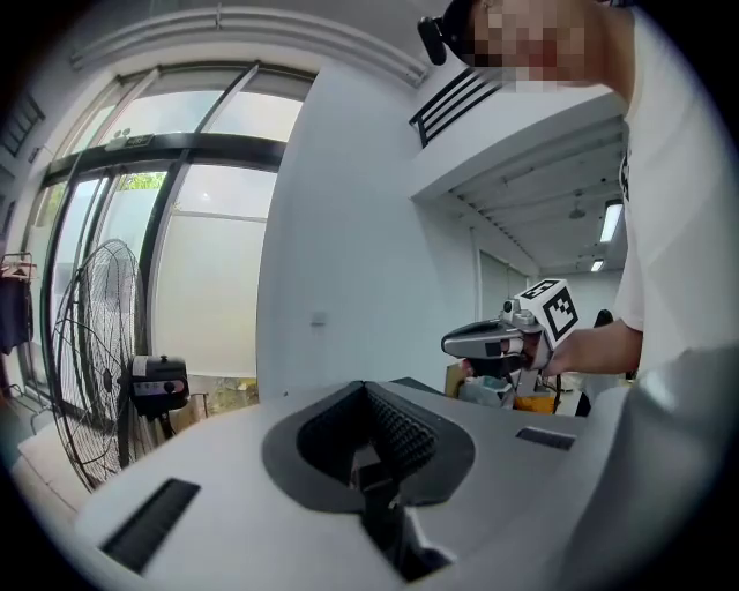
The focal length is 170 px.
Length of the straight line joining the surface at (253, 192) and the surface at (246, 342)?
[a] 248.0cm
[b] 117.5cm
b

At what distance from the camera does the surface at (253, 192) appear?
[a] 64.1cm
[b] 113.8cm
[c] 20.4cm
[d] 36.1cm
b

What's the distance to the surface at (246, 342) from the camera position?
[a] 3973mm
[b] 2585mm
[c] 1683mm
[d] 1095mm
d

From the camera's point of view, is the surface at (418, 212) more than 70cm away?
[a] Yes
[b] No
a

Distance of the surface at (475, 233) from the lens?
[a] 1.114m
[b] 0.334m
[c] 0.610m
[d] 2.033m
d

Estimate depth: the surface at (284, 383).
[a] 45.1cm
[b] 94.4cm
b

